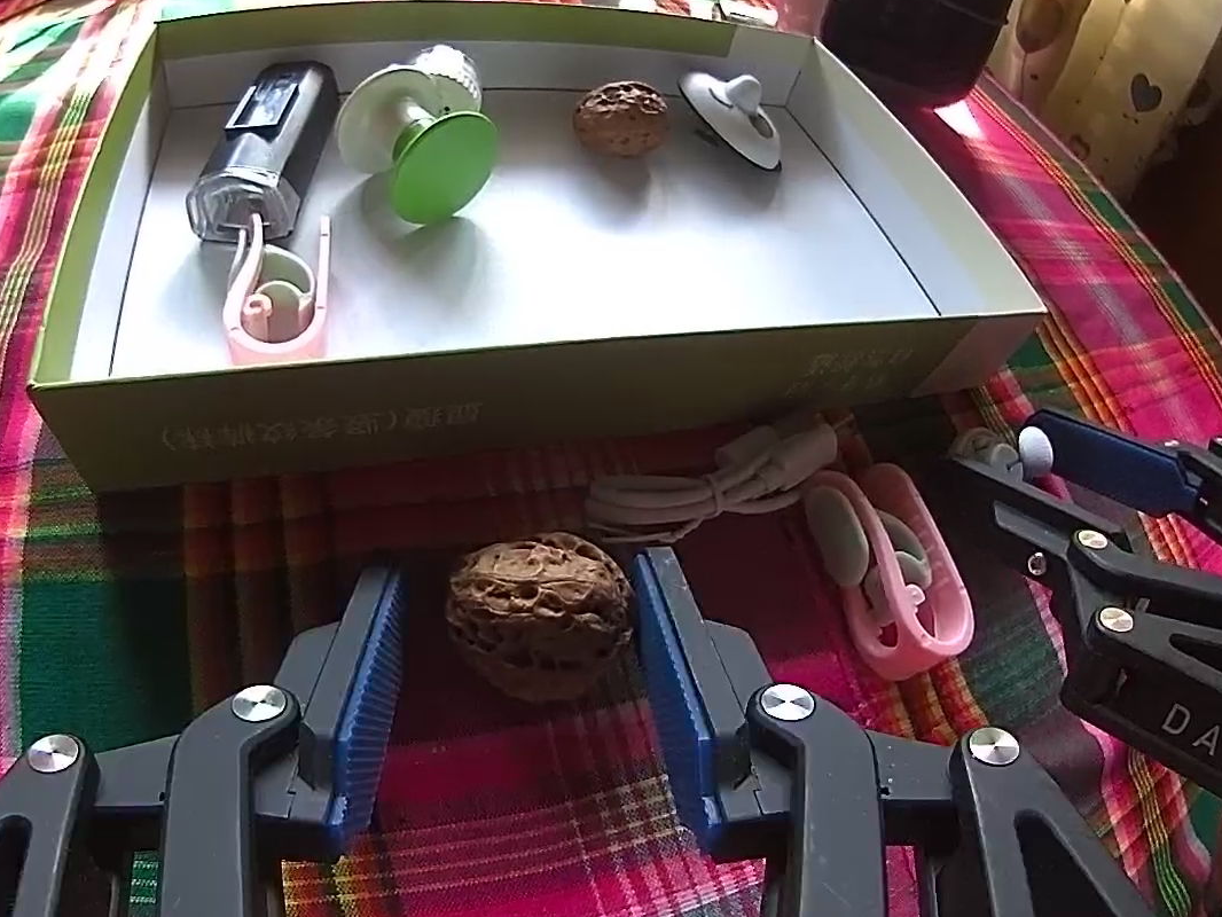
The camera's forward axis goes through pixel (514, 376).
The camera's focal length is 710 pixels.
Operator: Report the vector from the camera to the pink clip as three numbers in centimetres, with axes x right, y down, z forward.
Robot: -5.1, -1.8, 14.5
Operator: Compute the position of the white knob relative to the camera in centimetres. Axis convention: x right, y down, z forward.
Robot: 7.0, -8.8, 21.0
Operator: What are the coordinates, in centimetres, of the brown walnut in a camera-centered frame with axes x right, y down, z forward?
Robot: 0.3, 3.5, 10.4
